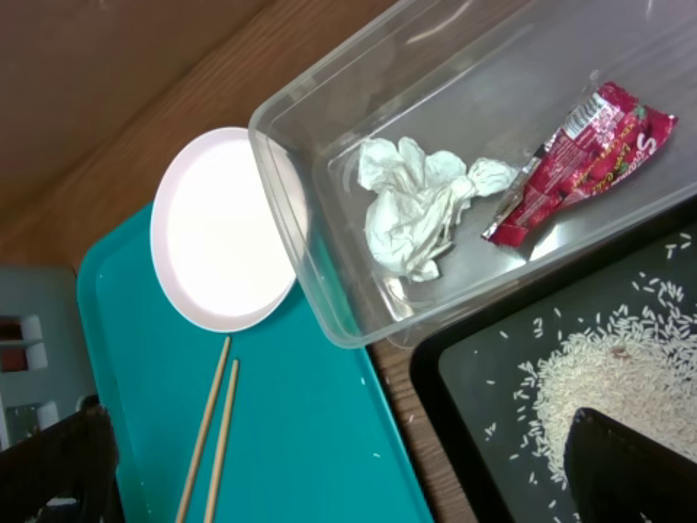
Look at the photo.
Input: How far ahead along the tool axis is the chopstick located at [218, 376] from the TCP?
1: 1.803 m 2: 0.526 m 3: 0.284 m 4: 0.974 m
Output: 3
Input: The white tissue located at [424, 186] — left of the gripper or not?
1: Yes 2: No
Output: 2
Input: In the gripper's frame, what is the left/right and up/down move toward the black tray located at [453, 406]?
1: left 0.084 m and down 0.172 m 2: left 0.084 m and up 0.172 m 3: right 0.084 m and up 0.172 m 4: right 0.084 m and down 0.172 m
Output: 4
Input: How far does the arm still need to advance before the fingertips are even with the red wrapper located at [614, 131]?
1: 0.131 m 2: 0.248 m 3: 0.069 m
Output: 2
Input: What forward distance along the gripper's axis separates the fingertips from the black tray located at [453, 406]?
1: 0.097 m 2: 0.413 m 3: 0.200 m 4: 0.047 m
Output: 3
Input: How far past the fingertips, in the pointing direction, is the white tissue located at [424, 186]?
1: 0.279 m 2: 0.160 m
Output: 1
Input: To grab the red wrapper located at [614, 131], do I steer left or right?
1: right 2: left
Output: 1
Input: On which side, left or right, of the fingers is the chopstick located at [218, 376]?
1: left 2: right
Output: 1
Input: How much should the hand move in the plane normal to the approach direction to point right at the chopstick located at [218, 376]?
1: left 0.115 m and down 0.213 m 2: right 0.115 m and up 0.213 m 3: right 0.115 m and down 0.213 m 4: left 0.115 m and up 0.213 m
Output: 1
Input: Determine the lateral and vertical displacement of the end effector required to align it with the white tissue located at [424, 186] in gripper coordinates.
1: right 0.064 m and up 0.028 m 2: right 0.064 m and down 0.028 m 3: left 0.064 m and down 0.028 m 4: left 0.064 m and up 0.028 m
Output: 2
